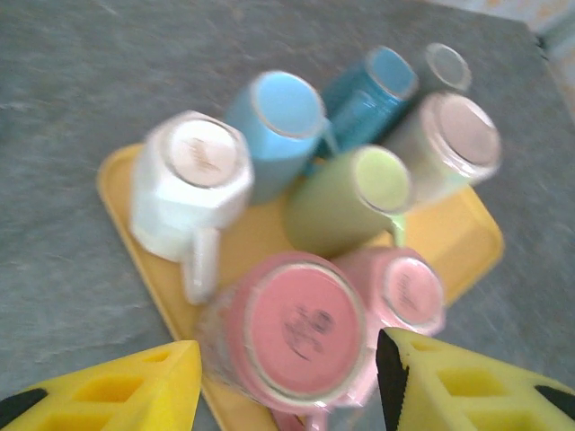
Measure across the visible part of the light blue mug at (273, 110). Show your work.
Real size ≈ 8.4 cm
Edge pixels: (261, 74), (295, 176)
Size in the image = √((295 - 261)² + (176 - 74)²) = 108 px
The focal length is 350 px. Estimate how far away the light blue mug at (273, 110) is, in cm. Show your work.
Distance from the camera = focal length × real size / size in the image = 350 × 8.4 / 108 = 27.2 cm
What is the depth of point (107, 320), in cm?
26.0
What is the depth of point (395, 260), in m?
0.23
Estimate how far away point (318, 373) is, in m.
0.18
